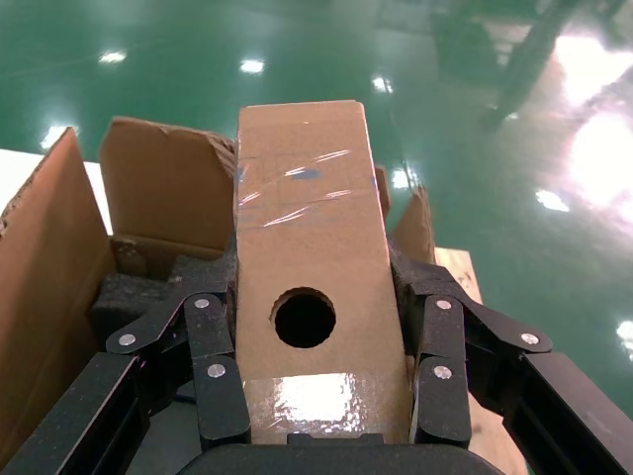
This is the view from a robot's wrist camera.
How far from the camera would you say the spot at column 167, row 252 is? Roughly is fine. Approximately 0.45 m.
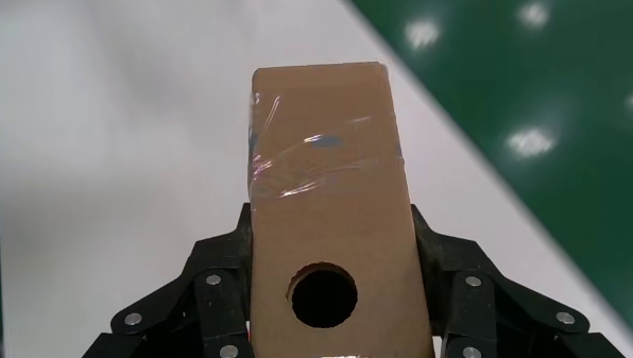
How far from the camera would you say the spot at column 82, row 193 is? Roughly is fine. Approximately 0.52 m.
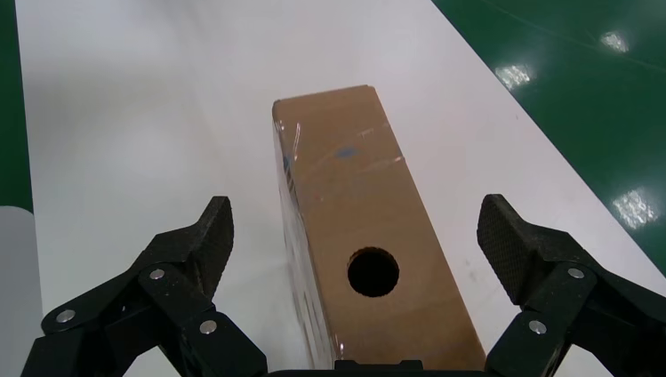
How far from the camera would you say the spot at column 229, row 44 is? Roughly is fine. Approximately 0.52 m.
